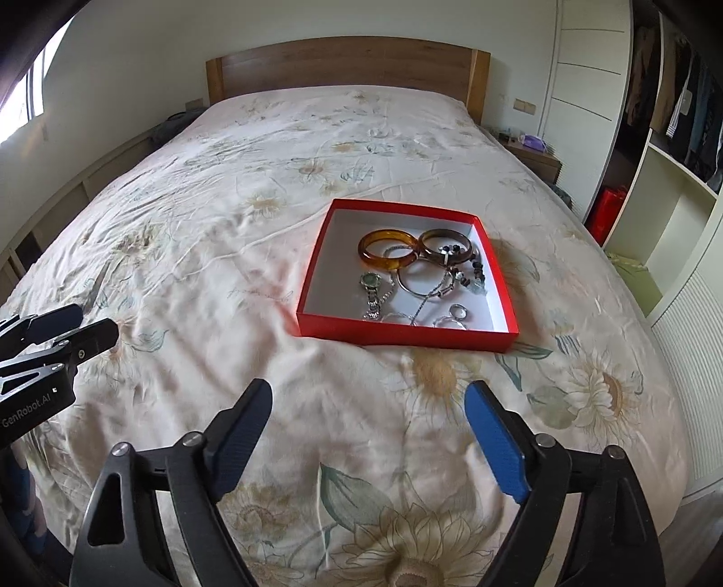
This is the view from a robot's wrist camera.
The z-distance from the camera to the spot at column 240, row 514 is 5.5 inches.
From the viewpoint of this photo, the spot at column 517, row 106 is 52.6 inches away.
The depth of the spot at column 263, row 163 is 21.9 inches.
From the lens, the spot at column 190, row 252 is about 13.7 inches away.
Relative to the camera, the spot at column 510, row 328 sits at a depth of 9.7 inches.
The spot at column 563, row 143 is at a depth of 47.5 inches.
